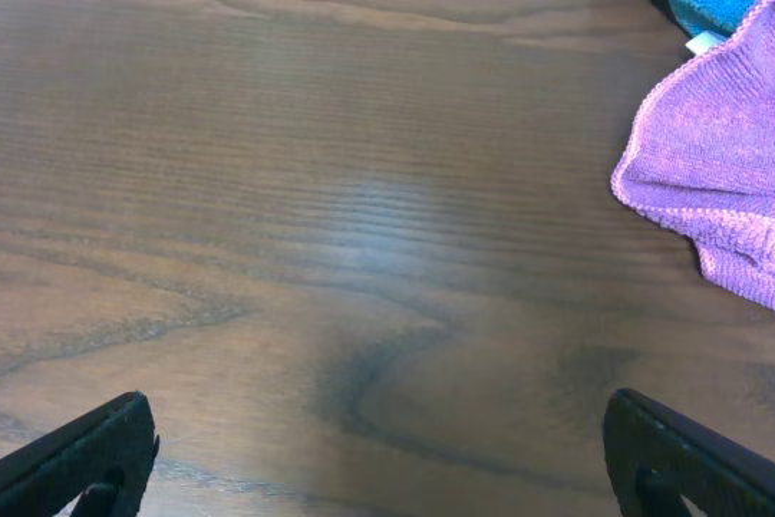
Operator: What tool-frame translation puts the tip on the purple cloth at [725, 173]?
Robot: 0.152m to the right, 0.021m up, 0.126m forward.
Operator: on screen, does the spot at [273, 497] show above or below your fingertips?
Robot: Below.
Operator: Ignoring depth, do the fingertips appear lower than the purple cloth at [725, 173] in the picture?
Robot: Yes.
